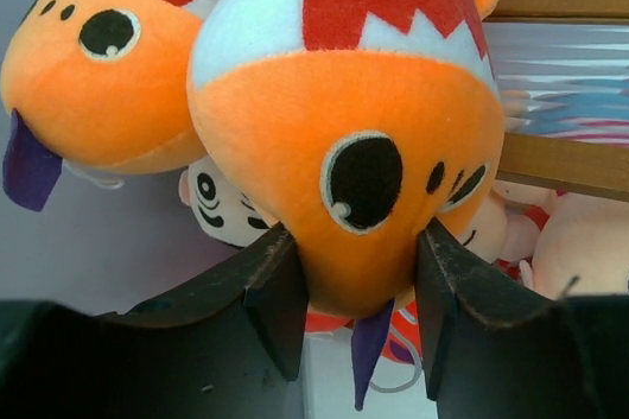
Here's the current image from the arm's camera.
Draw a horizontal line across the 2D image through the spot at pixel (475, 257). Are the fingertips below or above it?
above
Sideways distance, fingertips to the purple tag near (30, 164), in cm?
left by 13.3cm
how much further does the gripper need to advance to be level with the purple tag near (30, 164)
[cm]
about 3.4cm
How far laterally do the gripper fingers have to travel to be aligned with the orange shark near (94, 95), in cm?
left by 10.5cm
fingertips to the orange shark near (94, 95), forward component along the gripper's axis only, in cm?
about 5.2cm
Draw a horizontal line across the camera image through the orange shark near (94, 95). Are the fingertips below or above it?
below
